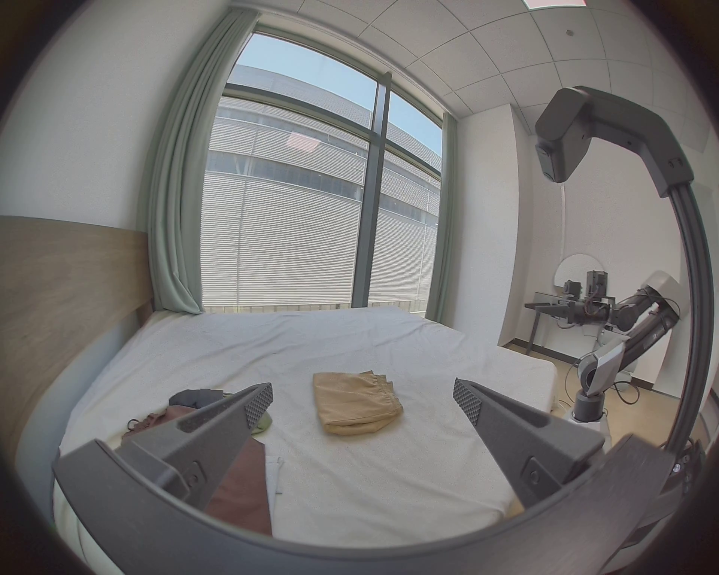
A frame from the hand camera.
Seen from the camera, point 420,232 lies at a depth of 215cm.
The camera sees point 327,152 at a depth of 146cm.
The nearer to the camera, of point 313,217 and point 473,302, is point 313,217.
